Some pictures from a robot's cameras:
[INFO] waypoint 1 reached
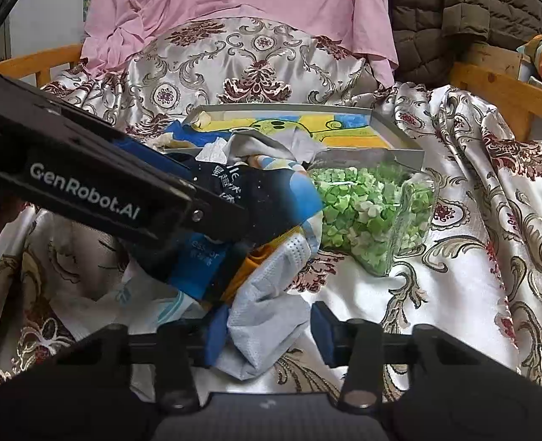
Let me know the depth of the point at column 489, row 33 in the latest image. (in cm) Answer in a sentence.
The estimated depth of the point at column 489, row 33 in the latest image from the camera is 54.1 cm.

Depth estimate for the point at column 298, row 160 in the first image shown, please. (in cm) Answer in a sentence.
In camera coordinates, the point at column 298, row 160 in the first image shown has a depth of 31.6 cm.

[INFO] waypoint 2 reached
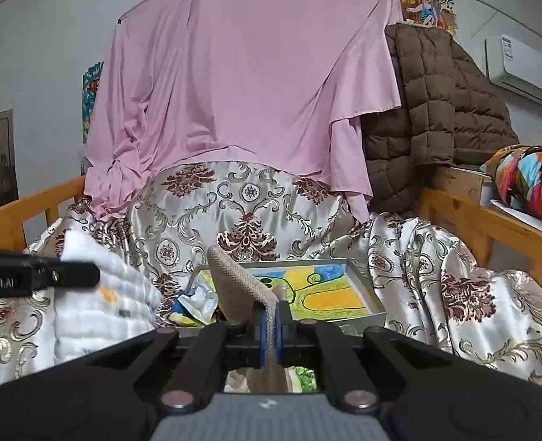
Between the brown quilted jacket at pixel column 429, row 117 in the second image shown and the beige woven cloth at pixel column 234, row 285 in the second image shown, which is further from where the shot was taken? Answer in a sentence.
As for the beige woven cloth at pixel column 234, row 285 in the second image shown and the brown quilted jacket at pixel column 429, row 117 in the second image shown, the farther away is the brown quilted jacket.

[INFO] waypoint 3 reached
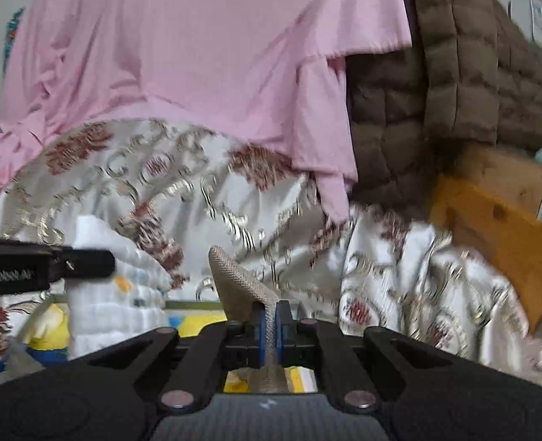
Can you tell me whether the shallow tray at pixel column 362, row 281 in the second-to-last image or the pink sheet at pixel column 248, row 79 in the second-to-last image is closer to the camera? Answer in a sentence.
In the depth comparison of the shallow tray at pixel column 362, row 281 in the second-to-last image and the pink sheet at pixel column 248, row 79 in the second-to-last image, the closer one is the shallow tray.

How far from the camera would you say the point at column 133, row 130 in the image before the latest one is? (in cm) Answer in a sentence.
As far as I can tell, the point at column 133, row 130 in the image before the latest one is 114.6 cm from the camera.

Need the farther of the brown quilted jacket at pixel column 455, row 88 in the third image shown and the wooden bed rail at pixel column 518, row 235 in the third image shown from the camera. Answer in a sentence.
Between the brown quilted jacket at pixel column 455, row 88 in the third image shown and the wooden bed rail at pixel column 518, row 235 in the third image shown, the more distant from the lens is the brown quilted jacket.

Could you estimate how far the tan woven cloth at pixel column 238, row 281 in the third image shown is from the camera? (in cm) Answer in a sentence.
The photo places the tan woven cloth at pixel column 238, row 281 in the third image shown at a depth of 13.9 cm.

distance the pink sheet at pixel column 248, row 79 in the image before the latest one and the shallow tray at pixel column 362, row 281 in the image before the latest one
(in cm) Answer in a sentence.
The Euclidean distance from the pink sheet at pixel column 248, row 79 in the image before the latest one to the shallow tray at pixel column 362, row 281 in the image before the latest one measures 89.9 cm.

